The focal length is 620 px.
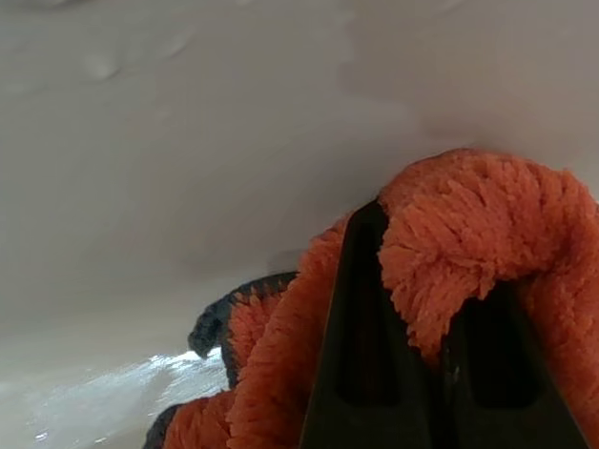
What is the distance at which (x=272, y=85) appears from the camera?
129 mm

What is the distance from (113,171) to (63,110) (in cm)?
2.0

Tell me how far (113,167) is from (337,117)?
5.0cm

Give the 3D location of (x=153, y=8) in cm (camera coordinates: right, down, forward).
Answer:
(-2.4, -3.6, 10.9)

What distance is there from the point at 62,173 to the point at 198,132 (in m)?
0.030

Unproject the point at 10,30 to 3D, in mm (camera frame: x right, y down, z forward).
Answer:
(-47, -32, 108)

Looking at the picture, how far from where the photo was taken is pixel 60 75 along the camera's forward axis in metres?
0.118

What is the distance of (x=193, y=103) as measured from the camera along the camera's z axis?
0.129 metres

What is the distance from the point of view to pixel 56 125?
12.7 cm

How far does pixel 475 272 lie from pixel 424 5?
0.055m

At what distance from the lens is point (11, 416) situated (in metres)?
0.171

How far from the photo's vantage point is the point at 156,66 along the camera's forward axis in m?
0.120

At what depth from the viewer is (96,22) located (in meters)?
0.110

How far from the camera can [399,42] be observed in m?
0.126

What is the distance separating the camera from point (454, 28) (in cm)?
12.4

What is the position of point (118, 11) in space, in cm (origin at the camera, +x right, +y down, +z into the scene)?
(-3.0, -3.5, 10.9)

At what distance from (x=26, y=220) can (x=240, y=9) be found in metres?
0.071

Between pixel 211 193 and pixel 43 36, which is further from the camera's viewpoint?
pixel 211 193
